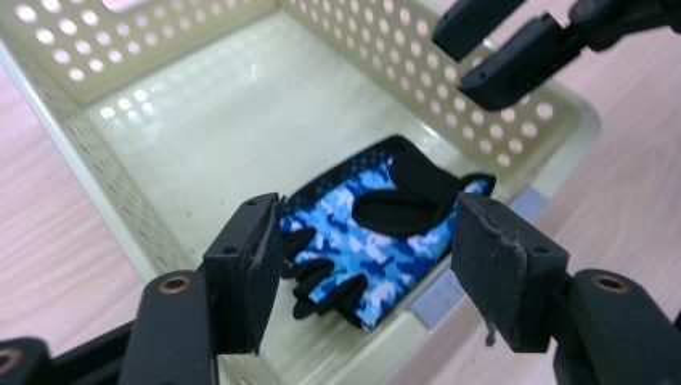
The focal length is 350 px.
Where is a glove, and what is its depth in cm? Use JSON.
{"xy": [370, 218], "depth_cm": 19.9}
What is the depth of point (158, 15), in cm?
26.8
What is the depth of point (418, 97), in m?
0.26
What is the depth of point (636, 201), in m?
0.24
